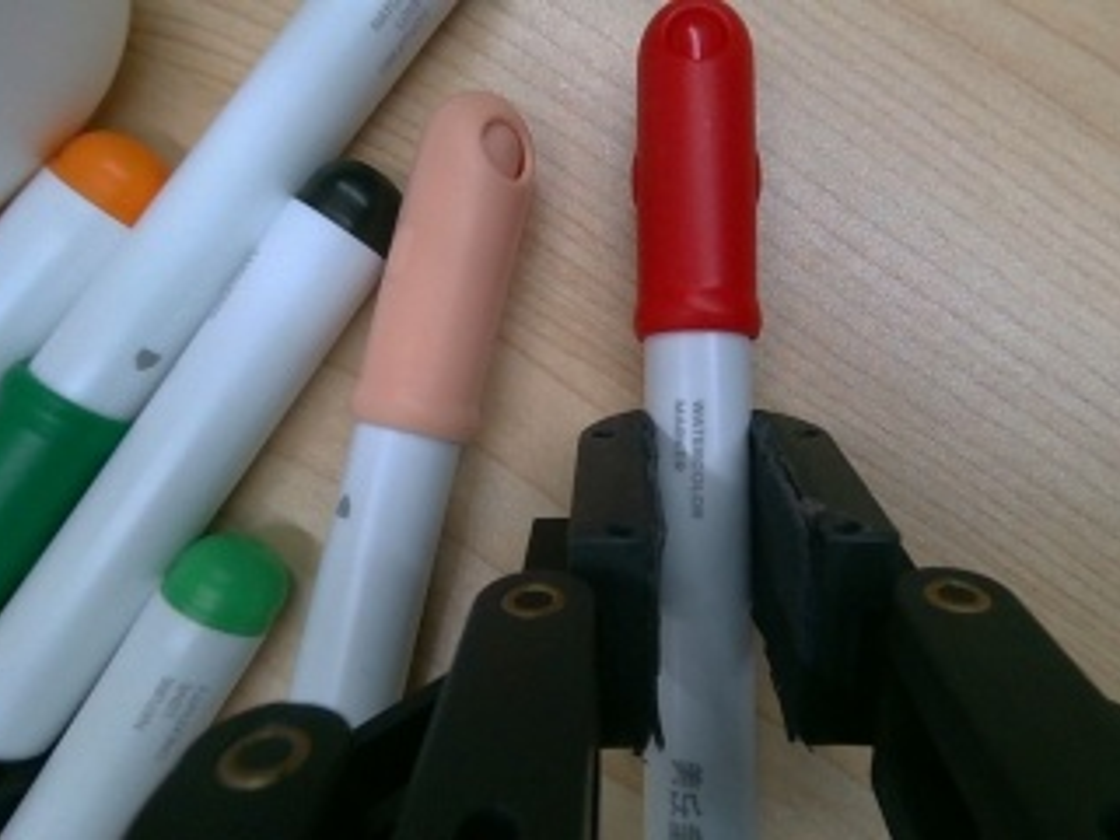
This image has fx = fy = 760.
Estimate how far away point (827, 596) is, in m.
0.068
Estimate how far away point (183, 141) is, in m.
0.114
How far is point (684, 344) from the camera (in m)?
0.085
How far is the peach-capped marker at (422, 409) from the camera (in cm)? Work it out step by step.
Physical size ≈ 1.6 cm
Opposite edges: (354, 393), (477, 422)
Size in pixels = √((477 − 354)² + (422 − 393)²) = 126 px
Distance from the camera = focal length × physical size ÷ size in pixels = 760 × 1.6 ÷ 126 = 9.7 cm
